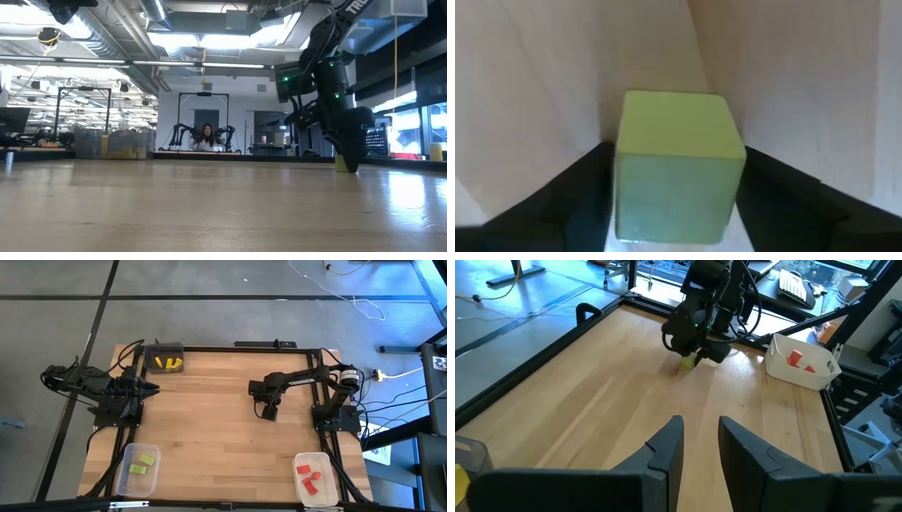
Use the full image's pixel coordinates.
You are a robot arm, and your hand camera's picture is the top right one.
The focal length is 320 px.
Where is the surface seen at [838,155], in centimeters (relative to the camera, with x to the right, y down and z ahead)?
(4.8, 0.9, 10.4)

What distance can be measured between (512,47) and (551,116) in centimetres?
2.2

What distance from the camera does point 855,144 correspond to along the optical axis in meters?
0.102

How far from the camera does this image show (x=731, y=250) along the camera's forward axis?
5.19 inches

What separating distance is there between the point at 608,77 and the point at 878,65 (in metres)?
0.071

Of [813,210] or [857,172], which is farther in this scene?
[857,172]

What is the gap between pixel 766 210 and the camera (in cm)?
8.4

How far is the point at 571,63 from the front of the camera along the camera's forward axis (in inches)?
3.24

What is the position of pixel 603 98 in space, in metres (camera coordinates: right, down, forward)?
(-0.021, -0.008, 0.089)

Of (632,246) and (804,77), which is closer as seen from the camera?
(804,77)

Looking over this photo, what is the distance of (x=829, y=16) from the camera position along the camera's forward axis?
81 mm

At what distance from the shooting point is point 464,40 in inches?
3.02

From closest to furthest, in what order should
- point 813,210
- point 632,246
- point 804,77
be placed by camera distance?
point 813,210 → point 804,77 → point 632,246

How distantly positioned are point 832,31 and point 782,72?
0.59 inches

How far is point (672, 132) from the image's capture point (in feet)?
0.273

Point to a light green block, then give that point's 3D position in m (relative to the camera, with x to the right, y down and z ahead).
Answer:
[676, 166], at (-0.001, 0.010, 0.080)

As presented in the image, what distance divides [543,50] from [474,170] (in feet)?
0.164

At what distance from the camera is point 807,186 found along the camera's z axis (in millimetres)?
76
